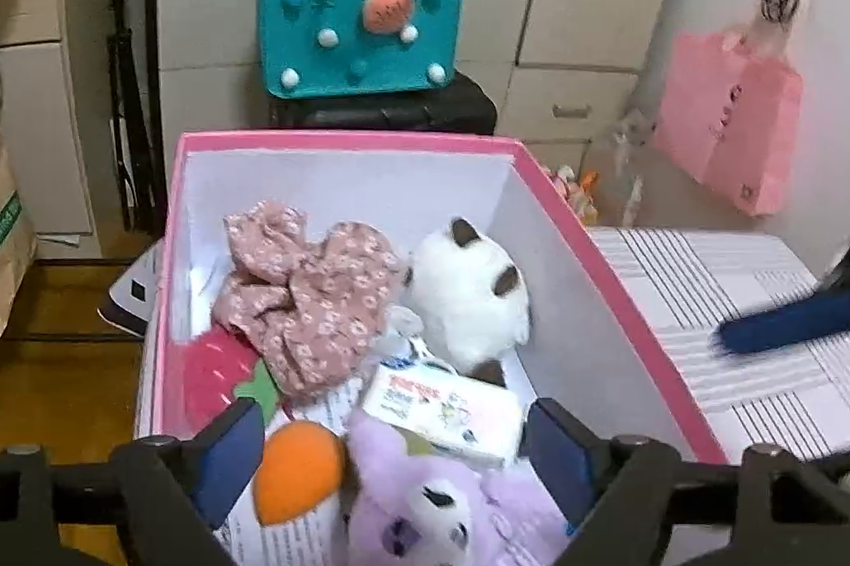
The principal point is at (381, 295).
Q: in camera coordinates (x right, y up, z backward), what is the position of the wipes pack? use inches.
A: (1.1, -2.8, -11.9)
